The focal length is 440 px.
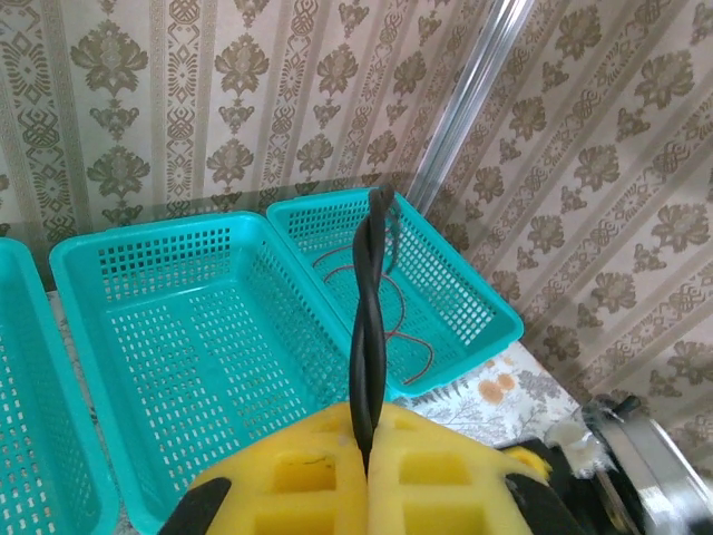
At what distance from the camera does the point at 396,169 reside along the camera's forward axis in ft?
2.75

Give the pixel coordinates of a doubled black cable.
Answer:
(373, 323)

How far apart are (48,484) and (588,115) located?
0.81 meters

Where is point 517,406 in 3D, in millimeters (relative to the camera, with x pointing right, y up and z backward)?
(239, -210, -657)

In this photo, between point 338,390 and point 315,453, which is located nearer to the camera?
point 315,453

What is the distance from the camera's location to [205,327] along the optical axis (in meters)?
0.58

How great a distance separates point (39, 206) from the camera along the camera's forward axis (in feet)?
1.61

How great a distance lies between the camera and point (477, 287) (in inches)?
26.41

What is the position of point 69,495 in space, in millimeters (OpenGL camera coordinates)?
(-266, -208, -394)

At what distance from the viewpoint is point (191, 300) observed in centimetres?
60.8

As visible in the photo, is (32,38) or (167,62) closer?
(32,38)

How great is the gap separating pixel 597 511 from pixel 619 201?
51.8 centimetres

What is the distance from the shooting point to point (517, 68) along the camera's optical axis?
2.330 ft

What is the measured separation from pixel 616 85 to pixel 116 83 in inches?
25.11

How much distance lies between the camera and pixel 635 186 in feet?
2.02

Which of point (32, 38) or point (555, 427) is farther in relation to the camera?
point (555, 427)

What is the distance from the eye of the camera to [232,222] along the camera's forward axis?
1.975 feet

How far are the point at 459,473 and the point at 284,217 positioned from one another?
24.39 inches
